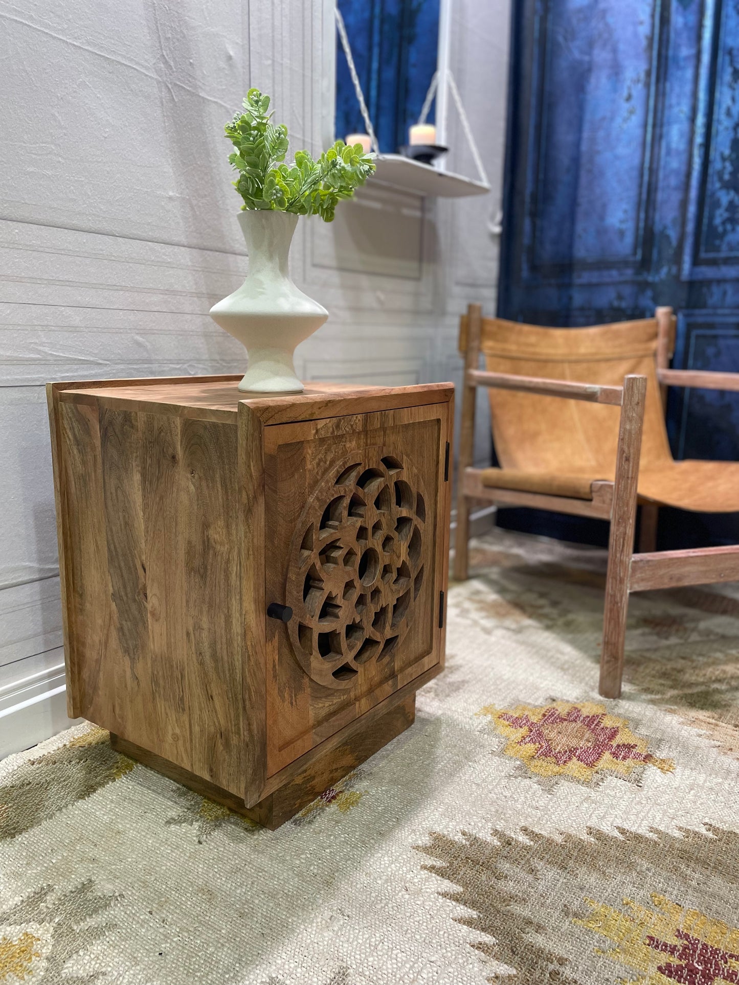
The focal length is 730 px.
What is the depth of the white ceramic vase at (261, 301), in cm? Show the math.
Endpoints: (295, 213), (242, 391)
Actual size ≈ 26.4 cm
Apparent size = √((295 − 242)² + (391 − 213)²) = 186 px
Distance = focal length × actual size ÷ apparent size = 730 × 26.4 ÷ 186 = 103.6 cm
